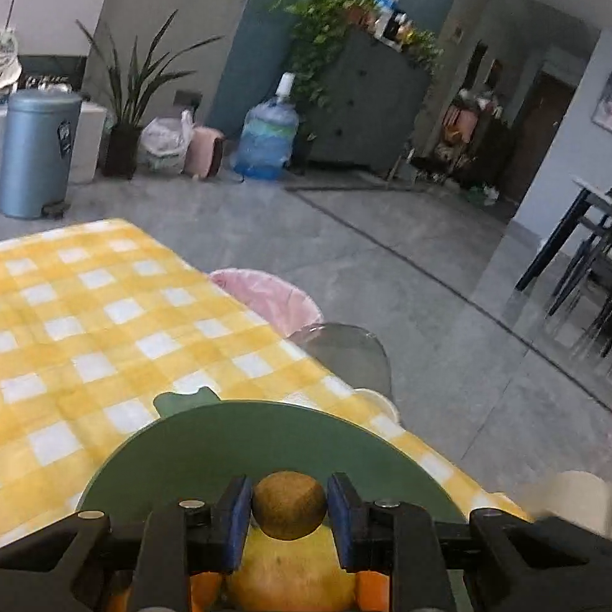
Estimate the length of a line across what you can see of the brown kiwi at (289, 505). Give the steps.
Actual size ≈ 2.2 cm
Endpoints: (289, 471), (289, 541)
Apparent size = 541 - 471 = 70 px
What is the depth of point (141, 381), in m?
0.33
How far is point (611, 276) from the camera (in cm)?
207.0
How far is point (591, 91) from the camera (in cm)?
283.2
